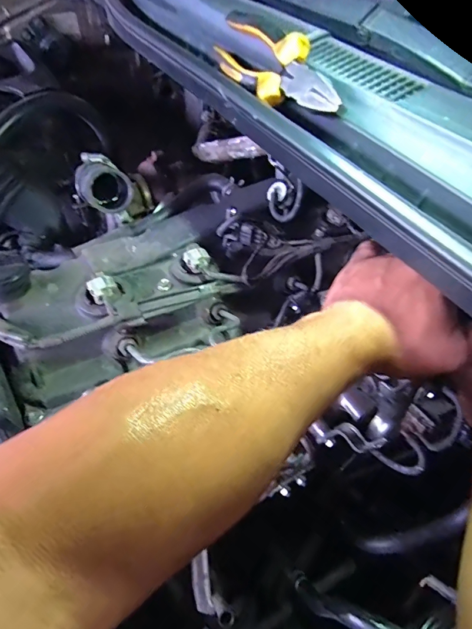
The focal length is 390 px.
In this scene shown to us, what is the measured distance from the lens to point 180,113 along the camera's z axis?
1.090 meters

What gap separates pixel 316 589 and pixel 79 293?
388 millimetres

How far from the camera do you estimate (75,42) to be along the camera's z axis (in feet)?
2.654

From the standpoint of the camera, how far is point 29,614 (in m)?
0.131

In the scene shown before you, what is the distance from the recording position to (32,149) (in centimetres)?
64.9

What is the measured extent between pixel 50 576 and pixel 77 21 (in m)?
0.980

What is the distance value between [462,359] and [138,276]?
1.100 feet

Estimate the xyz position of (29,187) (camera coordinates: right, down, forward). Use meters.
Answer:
(-0.270, -0.167, 0.513)

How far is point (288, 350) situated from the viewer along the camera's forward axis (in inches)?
9.25

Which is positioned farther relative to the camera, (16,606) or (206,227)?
(206,227)

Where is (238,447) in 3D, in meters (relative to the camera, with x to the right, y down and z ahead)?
(0.001, 0.063, 0.186)

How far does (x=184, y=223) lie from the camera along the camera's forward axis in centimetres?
48.5

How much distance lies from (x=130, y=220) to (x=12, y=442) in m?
0.427

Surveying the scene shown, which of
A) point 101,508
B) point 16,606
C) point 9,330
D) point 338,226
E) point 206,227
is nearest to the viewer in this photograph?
point 16,606

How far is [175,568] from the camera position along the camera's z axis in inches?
7.25

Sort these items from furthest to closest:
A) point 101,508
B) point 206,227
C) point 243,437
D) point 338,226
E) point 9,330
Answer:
point 338,226
point 206,227
point 9,330
point 243,437
point 101,508

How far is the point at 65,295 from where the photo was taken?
42.2 centimetres

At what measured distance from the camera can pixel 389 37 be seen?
324 mm

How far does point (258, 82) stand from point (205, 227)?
0.615ft

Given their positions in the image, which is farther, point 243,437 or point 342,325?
point 342,325

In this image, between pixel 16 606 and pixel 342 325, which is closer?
pixel 16 606

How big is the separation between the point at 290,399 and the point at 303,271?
0.957 feet

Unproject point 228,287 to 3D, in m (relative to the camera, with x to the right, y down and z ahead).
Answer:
(-0.009, -0.029, 0.423)
